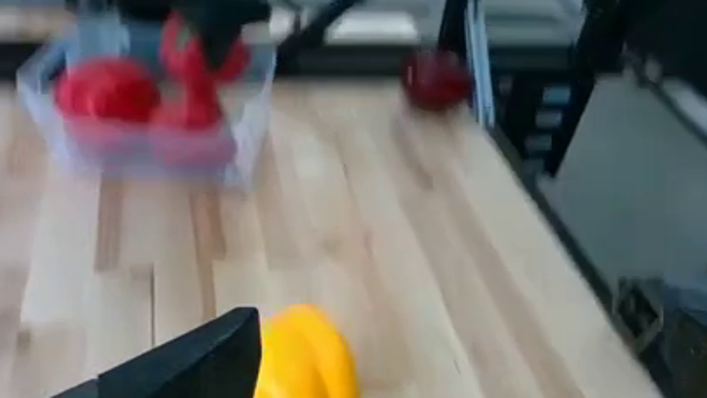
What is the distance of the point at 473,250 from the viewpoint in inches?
20.38

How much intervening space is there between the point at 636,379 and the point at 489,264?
15.6 cm

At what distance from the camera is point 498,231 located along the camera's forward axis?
54.0cm

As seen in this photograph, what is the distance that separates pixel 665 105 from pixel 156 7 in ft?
9.131

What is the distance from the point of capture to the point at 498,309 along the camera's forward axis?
1.524 feet

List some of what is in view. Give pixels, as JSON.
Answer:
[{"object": "clear basket", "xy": [37, 82]}]

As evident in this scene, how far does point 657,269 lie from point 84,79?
1.844m

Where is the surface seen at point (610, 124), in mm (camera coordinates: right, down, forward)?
(1189, -346, 2523)

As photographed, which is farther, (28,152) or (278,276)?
(28,152)

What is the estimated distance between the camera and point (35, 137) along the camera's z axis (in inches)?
22.86

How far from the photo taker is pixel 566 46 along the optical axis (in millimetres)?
825

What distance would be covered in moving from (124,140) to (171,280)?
0.147 m

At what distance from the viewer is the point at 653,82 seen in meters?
2.909

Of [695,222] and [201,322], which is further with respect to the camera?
[695,222]

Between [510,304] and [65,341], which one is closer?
[65,341]

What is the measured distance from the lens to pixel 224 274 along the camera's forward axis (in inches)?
18.44

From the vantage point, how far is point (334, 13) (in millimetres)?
676

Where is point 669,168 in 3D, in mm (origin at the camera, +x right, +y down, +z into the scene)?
(1355, -134, 2295)
